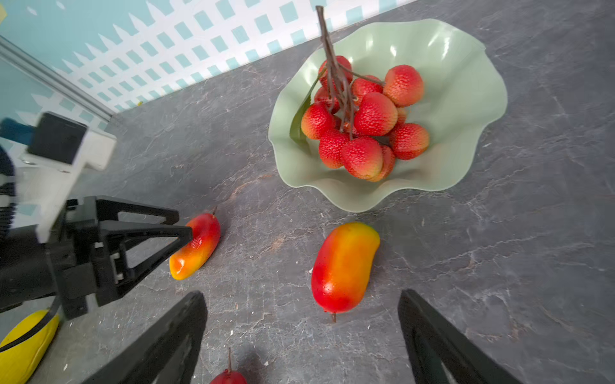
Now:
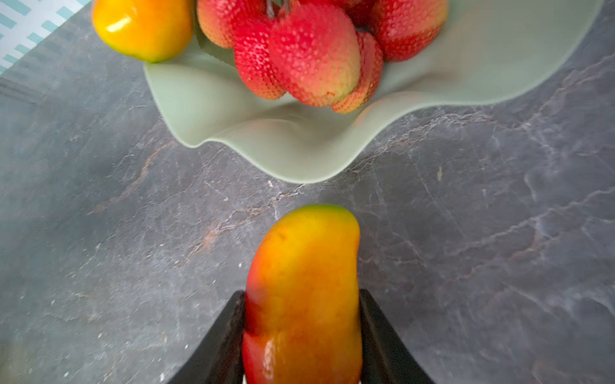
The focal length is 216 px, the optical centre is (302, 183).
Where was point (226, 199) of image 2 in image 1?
[291, 220]
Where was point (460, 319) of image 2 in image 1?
[428, 303]
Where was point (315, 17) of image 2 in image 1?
[365, 145]
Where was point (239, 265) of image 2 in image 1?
[296, 262]
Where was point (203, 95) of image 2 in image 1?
[297, 161]
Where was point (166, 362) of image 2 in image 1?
[236, 322]
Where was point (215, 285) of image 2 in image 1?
[278, 274]
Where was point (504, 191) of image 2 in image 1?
[456, 236]
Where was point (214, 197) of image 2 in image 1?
[283, 218]
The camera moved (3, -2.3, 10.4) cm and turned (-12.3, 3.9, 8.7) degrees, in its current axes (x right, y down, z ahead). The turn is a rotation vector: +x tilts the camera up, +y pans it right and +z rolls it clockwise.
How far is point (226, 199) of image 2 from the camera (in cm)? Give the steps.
In image 1: (291, 220)
Lens distortion: small
With the camera's turn undone = (291, 220) rotated by (12.3, -3.9, -8.7) degrees = (279, 176)
Parallax in x = 279 - 226 = 53 px
Pixels from centre = 279 - 302 = -23 px
Depth = (focal length · move right - pixels from centre · move ahead) / parallax = (216 · 3 - (-23) · 10.4) / 53 = (648 - (-239.2)) / 53 = 887.2 / 53 = 16.7 cm
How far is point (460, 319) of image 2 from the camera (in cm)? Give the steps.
In image 1: (428, 303)
Lens distortion: small, but non-square pixels can throw off triangulation
Depth by eye ≈ 10.4 cm
